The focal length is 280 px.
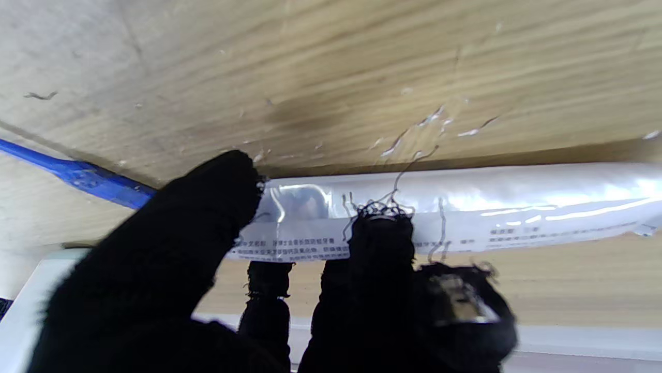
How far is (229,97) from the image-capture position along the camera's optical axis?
10.1cm

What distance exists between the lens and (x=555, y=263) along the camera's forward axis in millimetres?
191

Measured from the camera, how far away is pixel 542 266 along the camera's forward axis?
0.646 ft

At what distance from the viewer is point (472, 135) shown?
104mm

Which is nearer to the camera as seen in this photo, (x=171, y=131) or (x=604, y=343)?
(x=171, y=131)

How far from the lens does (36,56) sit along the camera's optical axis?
9.4cm

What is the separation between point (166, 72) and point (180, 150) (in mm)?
42

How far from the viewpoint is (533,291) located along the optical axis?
0.245m

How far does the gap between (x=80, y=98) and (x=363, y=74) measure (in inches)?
4.28

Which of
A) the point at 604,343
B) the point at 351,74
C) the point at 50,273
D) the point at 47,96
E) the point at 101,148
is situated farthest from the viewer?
the point at 604,343

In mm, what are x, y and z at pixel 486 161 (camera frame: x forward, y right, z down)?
(115, 66, -15)

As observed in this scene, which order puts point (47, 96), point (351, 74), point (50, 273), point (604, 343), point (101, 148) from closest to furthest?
1. point (351, 74)
2. point (47, 96)
3. point (101, 148)
4. point (50, 273)
5. point (604, 343)

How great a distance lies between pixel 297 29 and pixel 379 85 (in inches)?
1.18

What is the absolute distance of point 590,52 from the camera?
0.245 feet

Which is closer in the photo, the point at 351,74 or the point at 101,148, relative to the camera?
the point at 351,74

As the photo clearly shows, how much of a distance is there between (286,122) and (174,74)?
1.59 inches

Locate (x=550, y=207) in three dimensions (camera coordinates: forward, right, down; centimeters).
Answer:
(9.9, 8.0, 0.3)

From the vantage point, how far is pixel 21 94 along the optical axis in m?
0.109

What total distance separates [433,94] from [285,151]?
62 mm

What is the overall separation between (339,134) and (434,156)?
40 millimetres

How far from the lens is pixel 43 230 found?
0.800 feet

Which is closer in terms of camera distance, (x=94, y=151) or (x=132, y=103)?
(x=132, y=103)

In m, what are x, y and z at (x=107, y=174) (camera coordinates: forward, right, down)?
(0.144, -0.111, -0.012)
